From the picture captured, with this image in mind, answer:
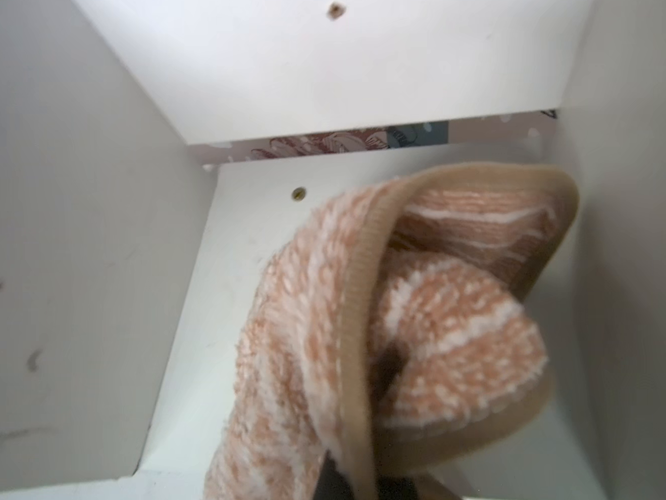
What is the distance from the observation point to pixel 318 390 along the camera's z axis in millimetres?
86

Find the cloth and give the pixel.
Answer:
[454,346]

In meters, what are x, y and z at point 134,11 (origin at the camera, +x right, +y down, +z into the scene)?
(-0.084, -0.094, 0.149)

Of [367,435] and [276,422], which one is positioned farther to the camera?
[276,422]

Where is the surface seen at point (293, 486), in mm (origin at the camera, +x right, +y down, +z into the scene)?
(-11, 64, 103)

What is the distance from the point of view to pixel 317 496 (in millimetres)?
68

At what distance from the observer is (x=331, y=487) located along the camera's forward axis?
6.9 cm

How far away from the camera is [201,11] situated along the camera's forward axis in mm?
144

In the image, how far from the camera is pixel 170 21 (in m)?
0.150

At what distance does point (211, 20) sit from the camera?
14.6 cm

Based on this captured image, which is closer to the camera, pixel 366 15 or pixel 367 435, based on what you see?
pixel 367 435

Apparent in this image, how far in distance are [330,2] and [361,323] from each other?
0.391 feet

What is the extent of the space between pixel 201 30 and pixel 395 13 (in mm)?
84

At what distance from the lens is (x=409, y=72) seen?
0.510 ft

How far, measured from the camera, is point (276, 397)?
0.345 ft

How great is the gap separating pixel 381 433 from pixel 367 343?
0.74 inches

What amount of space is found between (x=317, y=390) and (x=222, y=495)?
69 mm

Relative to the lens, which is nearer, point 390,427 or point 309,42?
point 390,427
